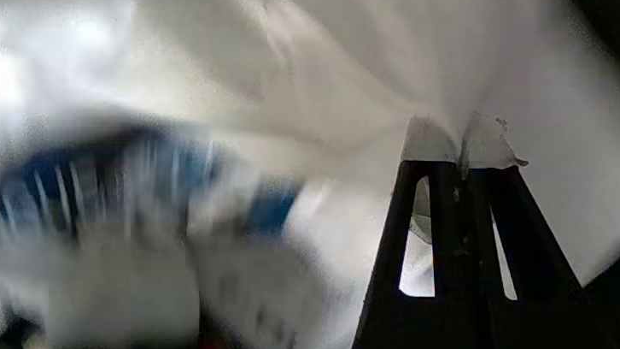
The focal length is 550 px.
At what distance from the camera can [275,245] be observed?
1.048ft

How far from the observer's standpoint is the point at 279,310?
0.335m

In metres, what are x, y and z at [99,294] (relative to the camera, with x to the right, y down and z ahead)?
(-0.108, 0.063, 0.317)

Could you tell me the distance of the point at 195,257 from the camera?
334 mm

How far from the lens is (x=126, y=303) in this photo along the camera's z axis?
32.6 cm

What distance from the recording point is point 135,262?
0.316 m

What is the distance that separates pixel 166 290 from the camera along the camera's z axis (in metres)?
0.331

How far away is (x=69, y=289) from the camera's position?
311 millimetres

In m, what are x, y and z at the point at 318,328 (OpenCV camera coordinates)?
(0.007, 0.090, 0.332)

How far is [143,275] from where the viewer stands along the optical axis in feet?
1.053

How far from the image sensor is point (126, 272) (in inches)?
12.43
